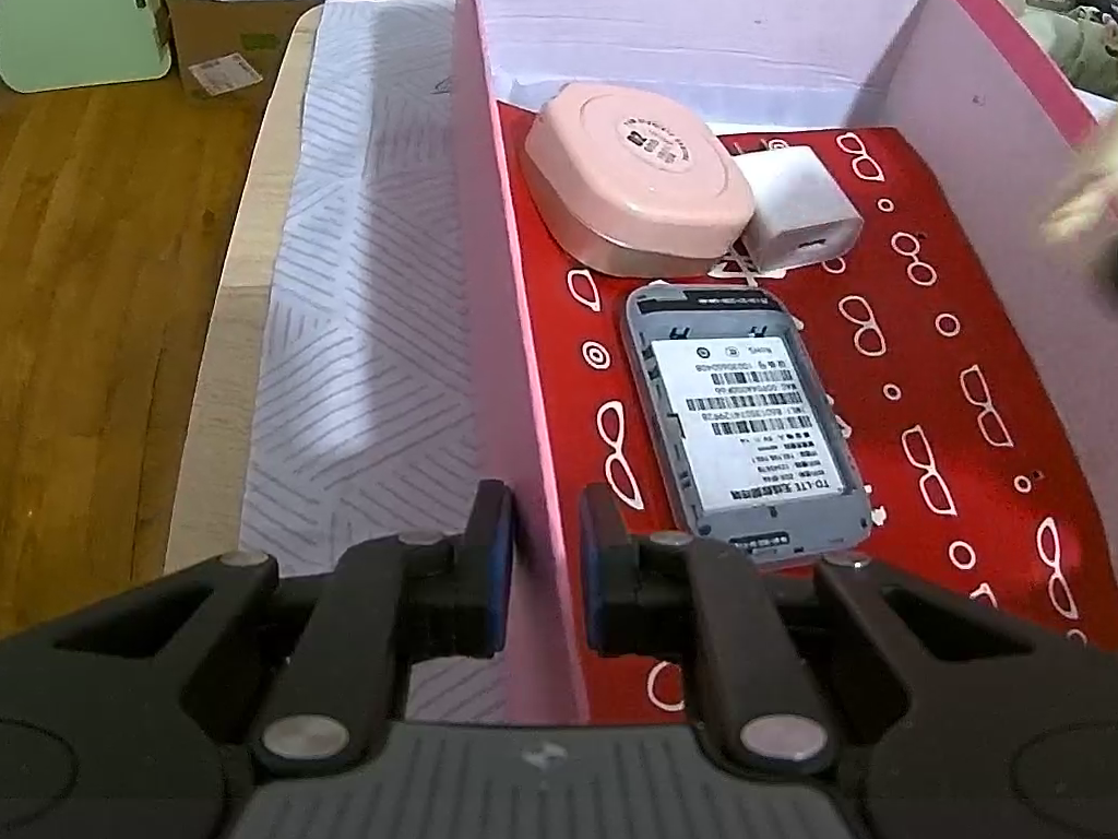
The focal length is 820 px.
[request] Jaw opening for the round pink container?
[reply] Approx. 8.1 cm.
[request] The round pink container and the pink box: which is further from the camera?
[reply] The pink box.
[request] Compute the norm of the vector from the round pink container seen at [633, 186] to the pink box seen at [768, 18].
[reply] Approx. 11.8 cm.
